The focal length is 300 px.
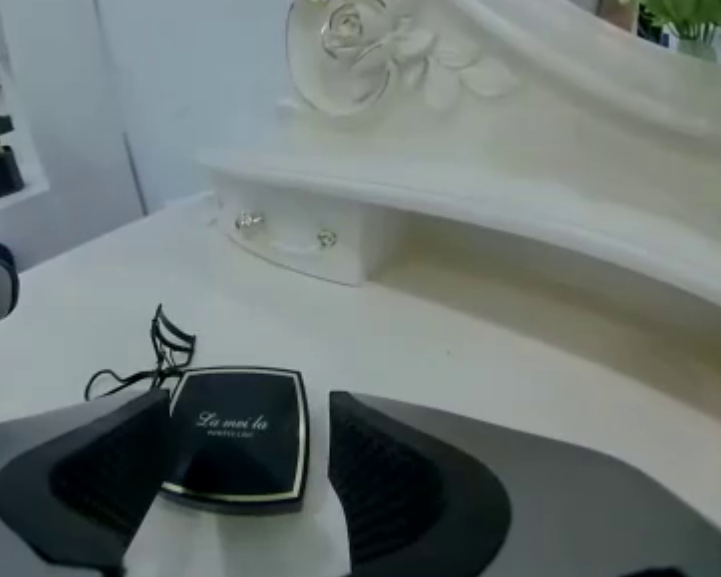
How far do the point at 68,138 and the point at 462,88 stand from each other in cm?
85.8

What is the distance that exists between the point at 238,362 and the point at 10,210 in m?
0.806

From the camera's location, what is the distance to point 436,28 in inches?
7.88

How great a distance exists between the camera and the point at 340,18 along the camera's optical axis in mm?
206

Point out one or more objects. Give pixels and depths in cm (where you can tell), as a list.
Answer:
- black square compact (236, 448): 11.4 cm
- small drawer shelf (304, 234): 22.2 cm
- black eyelash curler (162, 368)

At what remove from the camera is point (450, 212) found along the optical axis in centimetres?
15.8

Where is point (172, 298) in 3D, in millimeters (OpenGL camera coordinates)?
(-146, -12, -209)

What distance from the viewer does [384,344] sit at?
0.198 m

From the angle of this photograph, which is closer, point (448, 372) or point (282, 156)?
point (448, 372)

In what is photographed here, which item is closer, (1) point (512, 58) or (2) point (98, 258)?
(1) point (512, 58)

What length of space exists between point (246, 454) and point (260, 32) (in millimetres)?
439

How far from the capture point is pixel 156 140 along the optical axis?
530 mm

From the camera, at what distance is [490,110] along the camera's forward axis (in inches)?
8.73

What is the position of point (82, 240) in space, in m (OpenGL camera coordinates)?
(-0.748, 0.114, -0.589)

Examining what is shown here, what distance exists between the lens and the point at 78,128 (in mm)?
470

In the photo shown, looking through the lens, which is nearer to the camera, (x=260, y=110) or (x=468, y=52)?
(x=468, y=52)

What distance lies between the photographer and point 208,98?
39.3cm

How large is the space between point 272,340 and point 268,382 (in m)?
0.051
